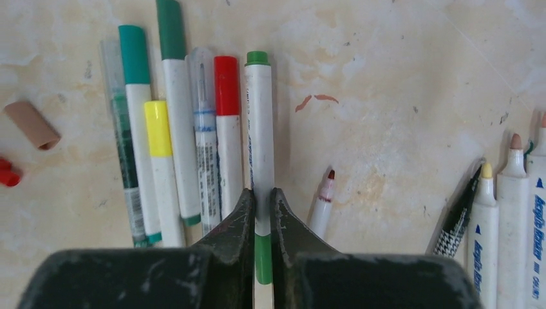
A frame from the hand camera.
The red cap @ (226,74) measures 1.2 cm across.
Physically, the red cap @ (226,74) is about 2.9 cm in length.
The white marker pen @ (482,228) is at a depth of 13.9 cm.
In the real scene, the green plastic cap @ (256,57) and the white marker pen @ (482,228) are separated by 14.2 cm, point to point.
